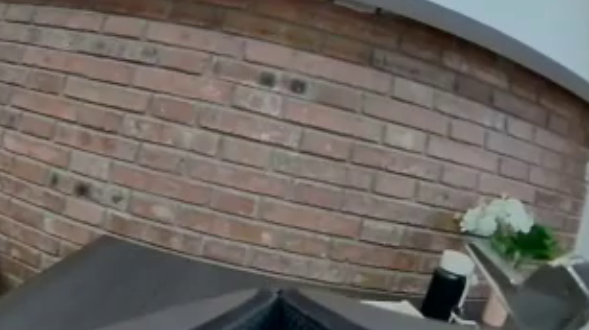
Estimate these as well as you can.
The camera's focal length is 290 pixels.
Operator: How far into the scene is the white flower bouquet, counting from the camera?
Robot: 0.502 m
